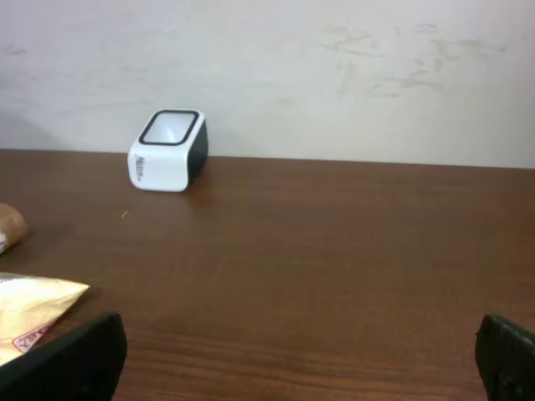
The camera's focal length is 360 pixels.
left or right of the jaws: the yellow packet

left

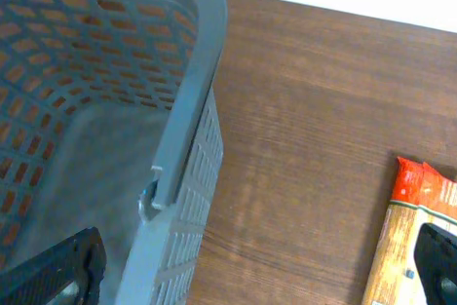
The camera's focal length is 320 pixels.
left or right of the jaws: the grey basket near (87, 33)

left

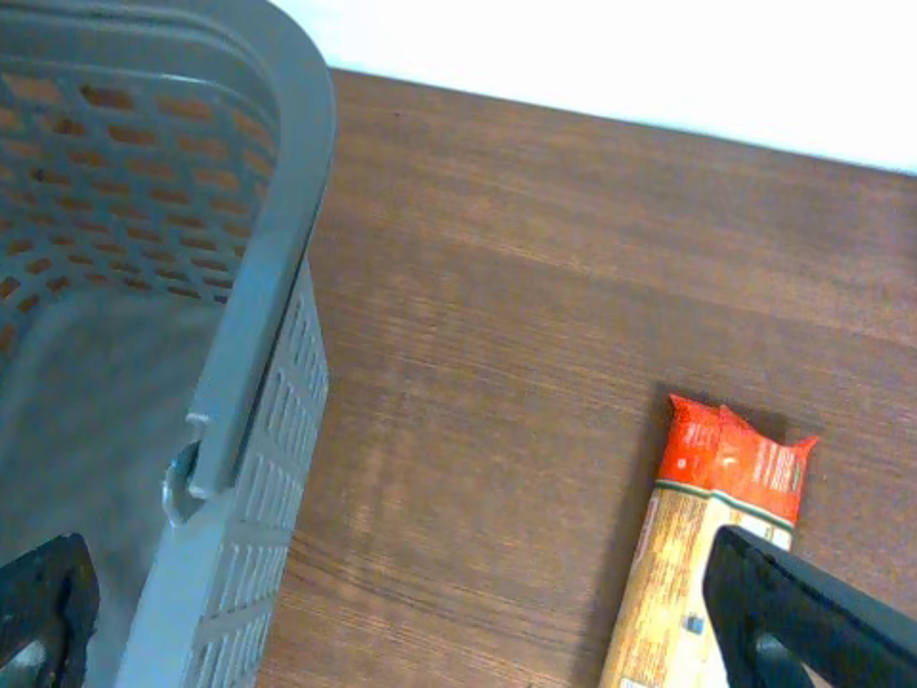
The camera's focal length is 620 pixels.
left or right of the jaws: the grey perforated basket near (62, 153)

left

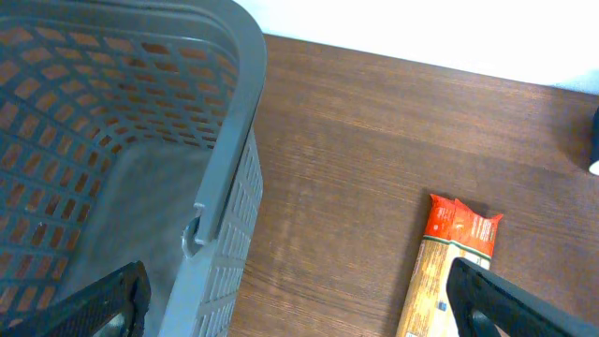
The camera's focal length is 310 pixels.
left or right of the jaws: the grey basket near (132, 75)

left

